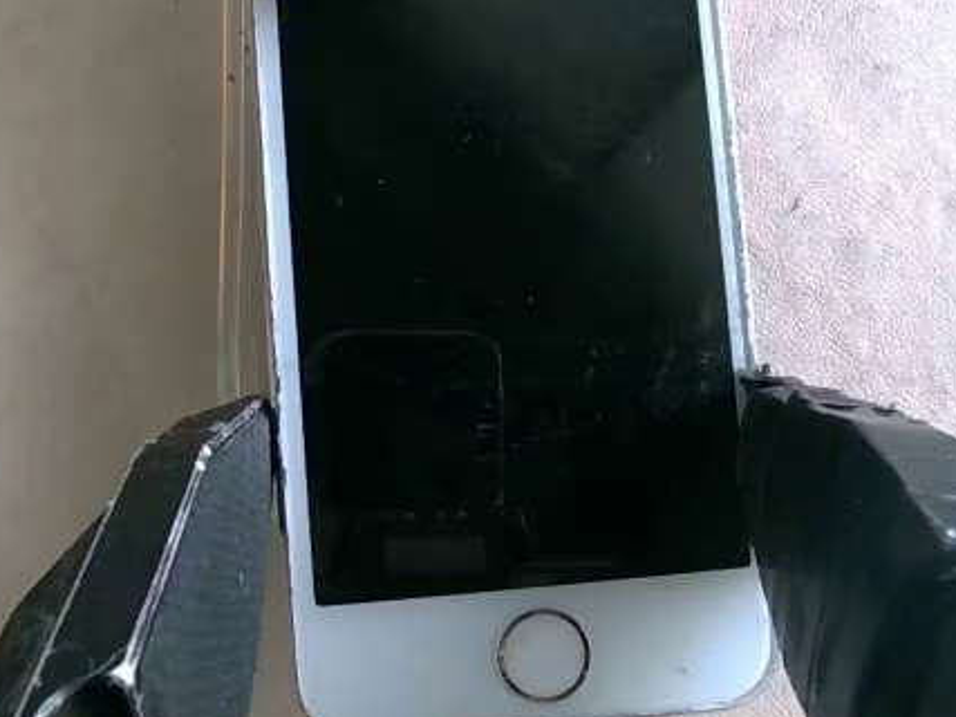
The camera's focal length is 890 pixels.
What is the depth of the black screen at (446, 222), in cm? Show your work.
Actual size ~ 4.8 cm
Edges: (293, 234), (715, 202)
Size in the image = sqrt((715 - 293)**2 + (234 - 202)**2) = 423 px
Depth = focal length * actual size / size in the image = 890 * 4.8 / 423 = 10.1 cm
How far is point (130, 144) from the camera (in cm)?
12.3
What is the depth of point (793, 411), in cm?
8.6
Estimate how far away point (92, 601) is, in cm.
6.4
